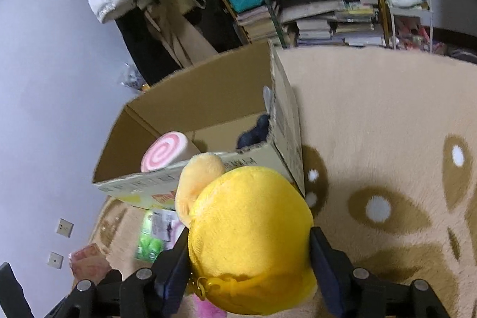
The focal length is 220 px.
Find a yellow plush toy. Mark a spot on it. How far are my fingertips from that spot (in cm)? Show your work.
Where the fingertips would meet: pixel (254, 234), depth: about 12.9 cm
Yellow plush toy: pixel (248, 221), depth: about 9.9 cm
Forward = object depth - fingertip depth = 9.9 - 12.9 = -3.0 cm
Right of the fingertips: about -0.3 cm
Down from the fingertips: about -1.5 cm
Distance = sqrt(forward^2 + right^2 + down^2) = sqrt((-3.0)^2 + (-0.3)^2 + (-1.5)^2) = 3.4 cm
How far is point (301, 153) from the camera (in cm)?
25.1
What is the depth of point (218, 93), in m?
0.274
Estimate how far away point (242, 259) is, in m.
0.093
